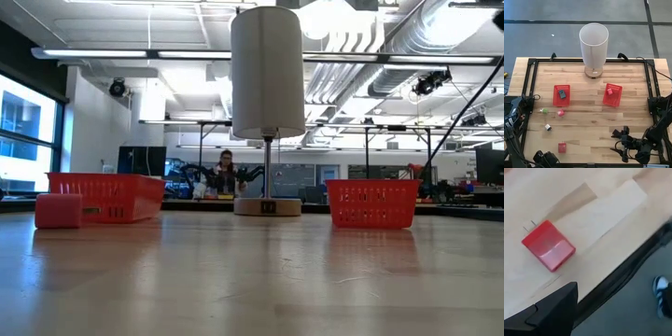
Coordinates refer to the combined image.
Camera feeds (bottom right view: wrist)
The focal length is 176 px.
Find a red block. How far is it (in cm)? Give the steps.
Location: (548, 245)
Edges: (534, 230), (564, 261)
Apparent size = √((564 - 534)² + (261 - 230)²) = 43 px
True size ≈ 5.5 cm
Distance from the camera = focal length × true size / apparent size = 176 × 5.5 / 43 = 22.5 cm
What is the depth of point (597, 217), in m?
0.272
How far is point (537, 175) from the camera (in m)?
0.258
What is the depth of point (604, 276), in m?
0.265
